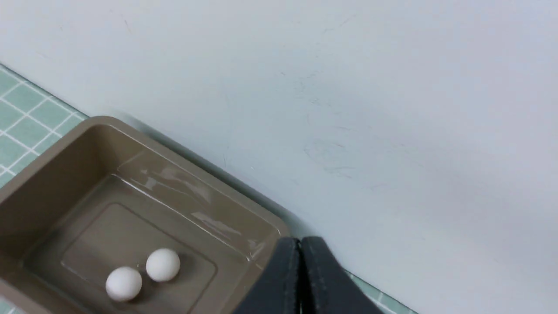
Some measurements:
Operator: Quick one: depth of the point at 138,249?
Robot: I'd estimate 50.0 cm.
Operator: If I drew a straight line from the point at 195,182 to the point at 138,249, how long would it be?
Robot: They're about 11.4 cm apart.
Operator: Of the two, the point at 195,182 and the point at 267,142, which one is farther back?
Robot: The point at 195,182, I'd say.
Operator: Tell which is farther away: the point at 210,121 or the point at 415,59.
Robot: Looks like the point at 210,121.
Operator: depth of the point at 210,271
Robot: 50.8 cm, roughly.
Operator: Does the point at 42,226 sit beyond the 30 cm mark from the camera?
Robot: Yes
